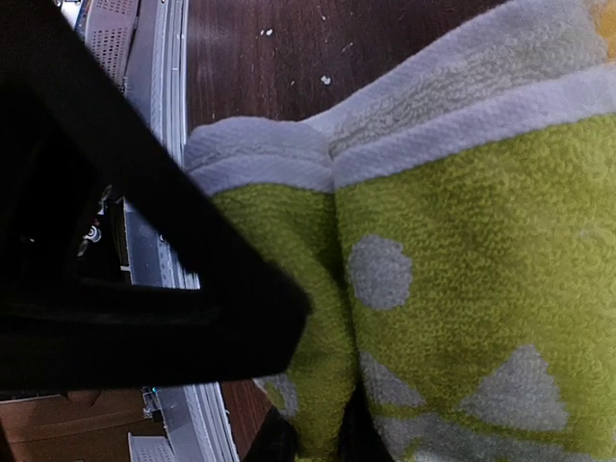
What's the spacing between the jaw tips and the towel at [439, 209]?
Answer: 7.3 cm
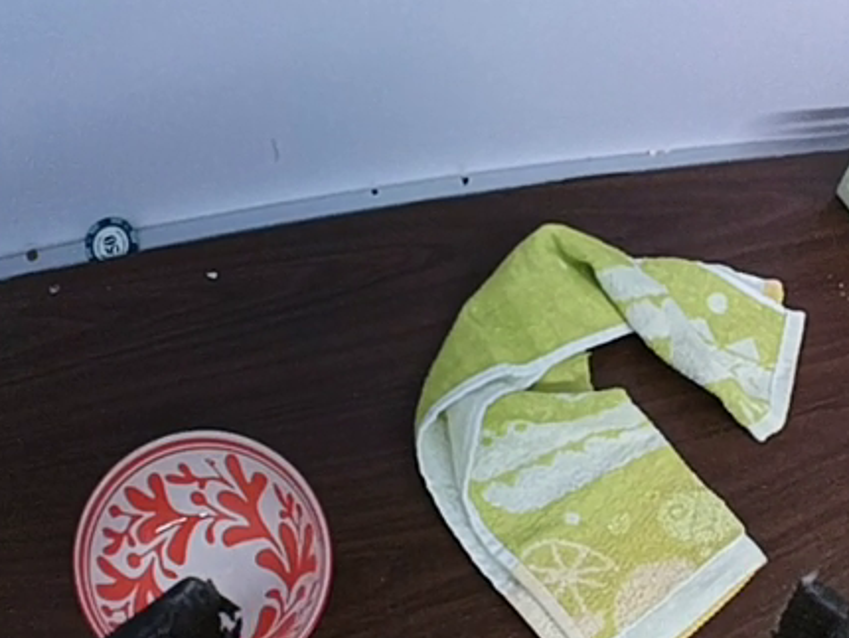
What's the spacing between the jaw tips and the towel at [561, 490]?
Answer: 25.0 cm
